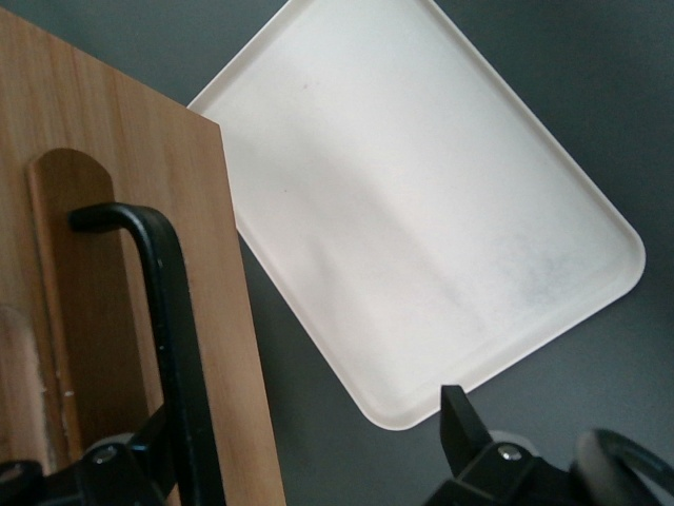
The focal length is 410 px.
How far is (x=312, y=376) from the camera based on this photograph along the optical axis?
399 mm

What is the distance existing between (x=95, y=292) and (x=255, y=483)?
0.124 m

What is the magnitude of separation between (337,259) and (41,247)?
0.274m

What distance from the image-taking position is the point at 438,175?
35.7 cm

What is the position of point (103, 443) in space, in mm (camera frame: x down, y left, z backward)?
(48, 60, -101)

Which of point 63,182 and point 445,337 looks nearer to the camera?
point 63,182

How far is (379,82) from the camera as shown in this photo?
0.370 m

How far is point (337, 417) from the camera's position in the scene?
1.289 feet

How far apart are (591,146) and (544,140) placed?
3.5 cm

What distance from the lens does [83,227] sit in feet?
0.445

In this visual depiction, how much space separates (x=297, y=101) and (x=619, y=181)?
11.34 inches

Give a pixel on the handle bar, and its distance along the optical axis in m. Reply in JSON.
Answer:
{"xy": [174, 349], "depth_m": 0.114}

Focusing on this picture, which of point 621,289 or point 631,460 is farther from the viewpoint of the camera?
point 621,289

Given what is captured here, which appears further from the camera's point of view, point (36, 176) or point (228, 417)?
point (228, 417)

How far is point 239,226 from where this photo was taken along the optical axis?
41.5cm

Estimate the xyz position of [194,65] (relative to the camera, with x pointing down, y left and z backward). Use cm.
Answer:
(-19.8, 15.6, -42.6)

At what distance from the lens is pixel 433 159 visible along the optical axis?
0.358m

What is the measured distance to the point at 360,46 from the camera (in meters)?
0.373
